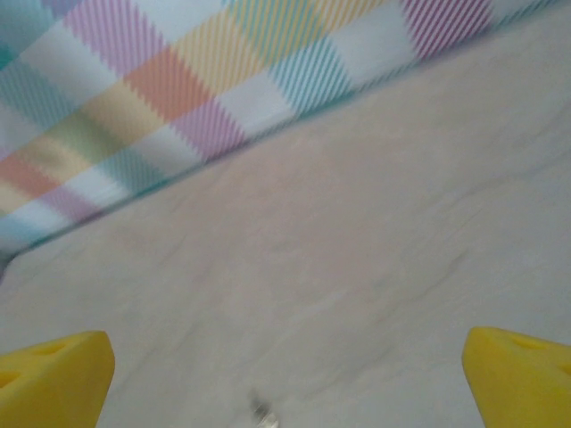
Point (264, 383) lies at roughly 31.7 centimeters from the camera.
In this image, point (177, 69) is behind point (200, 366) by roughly 9.6 centimeters.
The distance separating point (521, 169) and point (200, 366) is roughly 35.7 centimeters.
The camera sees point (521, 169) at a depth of 29.8 centimeters.
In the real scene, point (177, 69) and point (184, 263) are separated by 25.6 centimeters, point to point.
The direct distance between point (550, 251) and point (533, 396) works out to 23.9 centimeters.
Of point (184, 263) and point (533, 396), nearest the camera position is point (533, 396).
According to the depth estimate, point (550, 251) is 25.7 centimeters from the camera.
